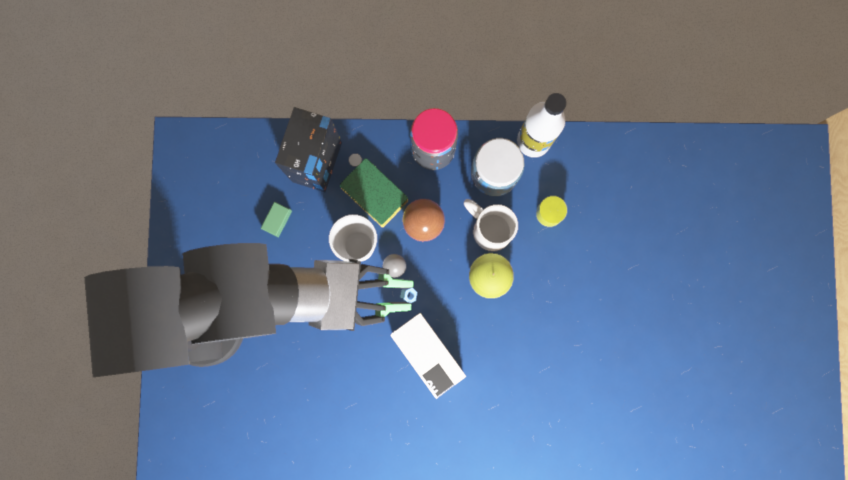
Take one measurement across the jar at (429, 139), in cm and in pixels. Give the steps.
Actual span ~ 7.3 cm
Opposite edges: (411, 139), (457, 139)
Span in the image = 457 - 411 = 46 px
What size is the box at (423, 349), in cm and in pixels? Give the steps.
Actual span ~ 12.5 cm
Opposite edges: (405, 324), (450, 387)
Span in the image = sqrt((450 - 405)**2 + (387 - 324)**2) = 77 px
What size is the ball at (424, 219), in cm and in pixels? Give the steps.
Actual span ~ 6.8 cm
Opposite edges: (424, 199), (424, 240)
Span in the image = 240 - 199 = 41 px
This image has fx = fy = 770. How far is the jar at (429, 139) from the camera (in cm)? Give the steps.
Depth = focal length * actual span / span in the image = 770 * 7.3 / 46 = 122.2 cm
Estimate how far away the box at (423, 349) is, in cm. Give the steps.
Depth = focal length * actual span / span in the image = 770 * 12.5 / 77 = 125.0 cm
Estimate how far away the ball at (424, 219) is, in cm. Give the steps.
Depth = focal length * actual span / span in the image = 770 * 6.8 / 41 = 127.7 cm
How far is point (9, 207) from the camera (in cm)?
215.4
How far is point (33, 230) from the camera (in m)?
2.147
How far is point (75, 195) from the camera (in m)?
2.158
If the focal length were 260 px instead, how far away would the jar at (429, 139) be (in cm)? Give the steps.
Depth = focal length * actual span / span in the image = 260 * 7.3 / 46 = 41.3 cm
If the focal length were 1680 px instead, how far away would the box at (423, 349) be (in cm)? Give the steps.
Depth = focal length * actual span / span in the image = 1680 * 12.5 / 77 = 272.7 cm
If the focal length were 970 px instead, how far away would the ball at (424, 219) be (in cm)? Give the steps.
Depth = focal length * actual span / span in the image = 970 * 6.8 / 41 = 160.9 cm
